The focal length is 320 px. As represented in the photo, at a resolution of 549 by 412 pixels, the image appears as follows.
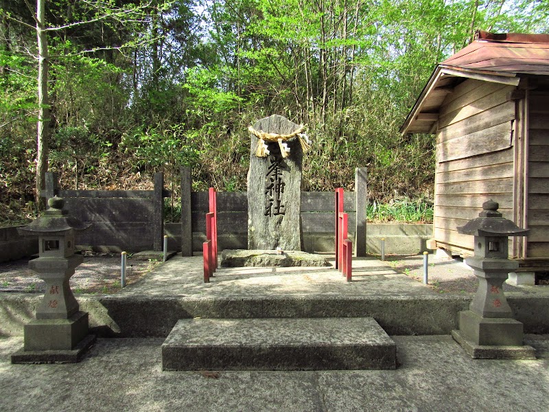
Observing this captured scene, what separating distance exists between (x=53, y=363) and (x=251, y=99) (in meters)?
10.4

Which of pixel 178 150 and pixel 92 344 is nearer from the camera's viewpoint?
pixel 92 344

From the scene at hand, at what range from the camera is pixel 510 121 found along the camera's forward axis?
4.61 meters

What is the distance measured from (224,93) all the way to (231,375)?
9.92 metres

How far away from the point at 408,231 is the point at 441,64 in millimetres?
3856

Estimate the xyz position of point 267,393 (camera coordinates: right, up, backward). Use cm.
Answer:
(-6, -153, -263)

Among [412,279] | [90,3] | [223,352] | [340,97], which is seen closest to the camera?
[223,352]

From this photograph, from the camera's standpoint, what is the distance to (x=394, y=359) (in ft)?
9.82

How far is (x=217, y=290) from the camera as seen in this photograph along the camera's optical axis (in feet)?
13.0

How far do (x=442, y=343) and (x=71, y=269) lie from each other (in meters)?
4.03

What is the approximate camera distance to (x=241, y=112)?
11.5m

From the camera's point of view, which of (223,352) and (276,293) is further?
(276,293)

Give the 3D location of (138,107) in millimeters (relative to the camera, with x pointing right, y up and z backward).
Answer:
(-5123, 3703, -12141)

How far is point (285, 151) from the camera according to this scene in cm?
537

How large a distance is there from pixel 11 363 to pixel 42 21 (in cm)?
816

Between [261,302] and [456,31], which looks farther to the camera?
[456,31]

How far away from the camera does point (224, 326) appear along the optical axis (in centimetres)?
339

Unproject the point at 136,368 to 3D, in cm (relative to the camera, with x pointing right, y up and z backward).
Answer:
(-129, -151, -301)

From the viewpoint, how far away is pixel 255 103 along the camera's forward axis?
11797mm

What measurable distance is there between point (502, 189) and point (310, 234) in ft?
12.1

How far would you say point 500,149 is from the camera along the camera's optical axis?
15.7ft

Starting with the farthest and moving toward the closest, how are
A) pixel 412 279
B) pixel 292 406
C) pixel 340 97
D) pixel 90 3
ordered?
pixel 340 97
pixel 90 3
pixel 412 279
pixel 292 406

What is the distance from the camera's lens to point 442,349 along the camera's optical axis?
338 cm
